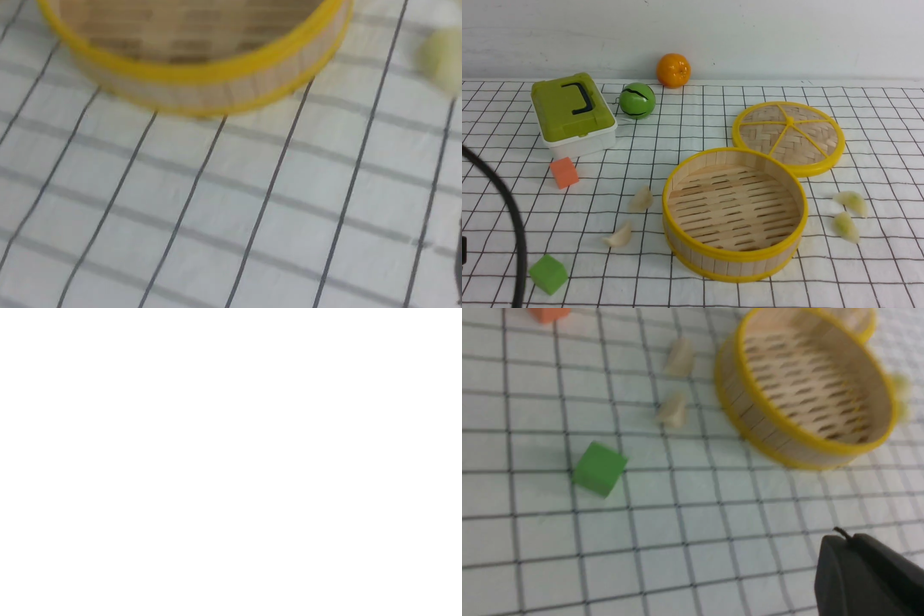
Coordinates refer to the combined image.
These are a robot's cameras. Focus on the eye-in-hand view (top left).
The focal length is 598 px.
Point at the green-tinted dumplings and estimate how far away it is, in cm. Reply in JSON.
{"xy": [444, 54], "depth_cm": 40.4}
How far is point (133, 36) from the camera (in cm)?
42.7
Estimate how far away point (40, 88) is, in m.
0.44
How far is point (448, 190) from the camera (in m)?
0.37
